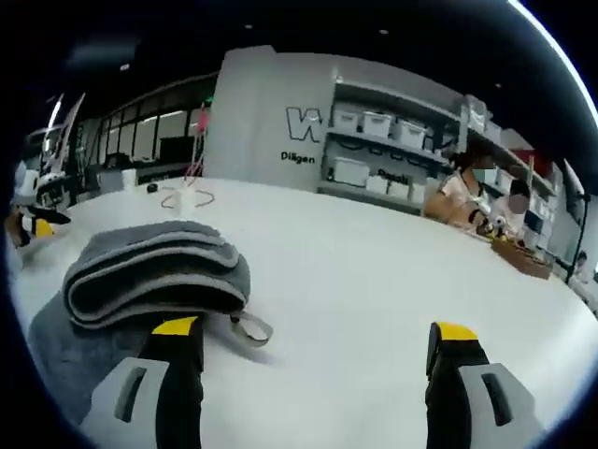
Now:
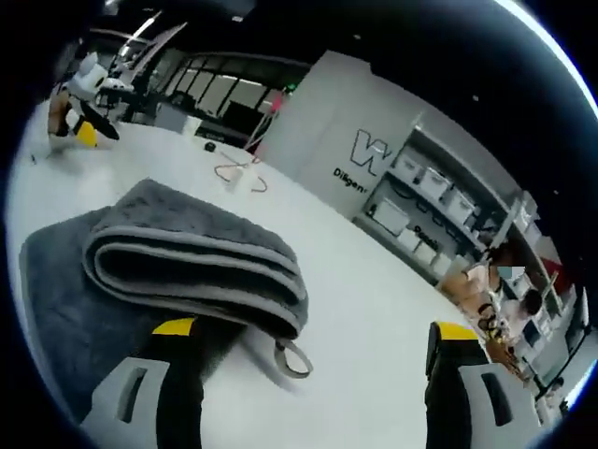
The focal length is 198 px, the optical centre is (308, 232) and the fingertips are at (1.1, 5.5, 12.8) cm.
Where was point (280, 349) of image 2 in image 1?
[235, 322]
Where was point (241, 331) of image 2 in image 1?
[203, 321]
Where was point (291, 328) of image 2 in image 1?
[232, 296]
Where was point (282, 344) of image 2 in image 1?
[236, 317]
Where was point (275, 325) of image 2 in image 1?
[214, 299]
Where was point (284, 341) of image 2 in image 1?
[237, 314]
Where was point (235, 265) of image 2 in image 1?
[153, 255]
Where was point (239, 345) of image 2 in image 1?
[207, 334]
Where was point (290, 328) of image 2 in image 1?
[230, 297]
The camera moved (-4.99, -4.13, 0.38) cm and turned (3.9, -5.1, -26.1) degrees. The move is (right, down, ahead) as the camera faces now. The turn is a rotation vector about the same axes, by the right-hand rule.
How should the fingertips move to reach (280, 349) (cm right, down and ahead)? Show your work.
Match in image 1: (235, 322)
Lens distortion: too large to triangulate
Estimated depth ≈ 13.8 cm
Right of the camera ≈ -2.2 cm
Down from the camera ≈ 9.4 cm
Offset = (right, down, depth) - fingertips = (-2.2, 9.4, 13.8) - (1.1, 5.5, 12.8) = (-3.3, 3.9, 1.0) cm
Between the fingers? no
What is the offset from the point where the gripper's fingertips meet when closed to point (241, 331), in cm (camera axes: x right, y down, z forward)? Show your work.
Match in image 1: (203, 321)
Lens distortion: too large to triangulate
Estimated depth ≈ 15.5 cm
Right of the camera ≈ -6.0 cm
Down from the camera ≈ 8.9 cm
Offset = (right, down, depth) - fingertips = (-6.0, 8.9, 15.5) - (1.1, 5.5, 12.8) = (-7.1, 3.4, 2.7) cm
Between the fingers? no
